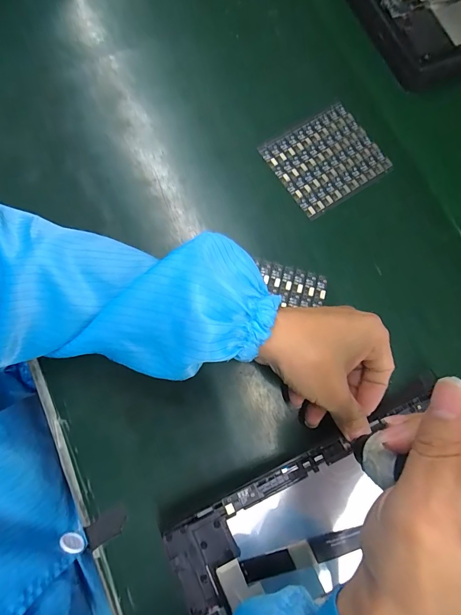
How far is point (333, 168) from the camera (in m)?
0.316
